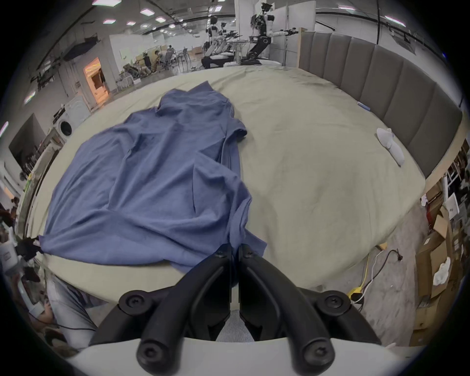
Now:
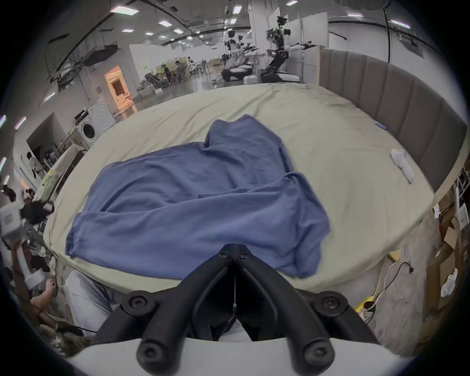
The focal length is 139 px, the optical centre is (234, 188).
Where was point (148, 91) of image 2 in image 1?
[127, 82]
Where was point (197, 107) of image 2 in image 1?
[162, 91]
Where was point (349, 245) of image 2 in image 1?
[323, 242]
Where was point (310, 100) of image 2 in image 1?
[285, 79]
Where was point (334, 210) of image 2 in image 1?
[302, 193]
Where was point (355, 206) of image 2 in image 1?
[333, 189]
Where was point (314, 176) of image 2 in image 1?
[276, 151]
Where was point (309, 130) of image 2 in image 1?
[277, 105]
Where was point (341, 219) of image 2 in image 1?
[311, 206]
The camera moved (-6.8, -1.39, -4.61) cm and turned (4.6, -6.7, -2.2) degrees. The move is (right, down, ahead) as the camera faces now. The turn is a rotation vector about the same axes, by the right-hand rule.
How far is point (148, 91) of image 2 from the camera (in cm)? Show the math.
Same point in image 1: (127, 82)
Lens distortion: too large to triangulate
Depth: about 436.3 cm
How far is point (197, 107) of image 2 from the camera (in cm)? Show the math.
Same point in image 1: (162, 91)
Lens distortion: too large to triangulate
Depth: about 59.2 cm
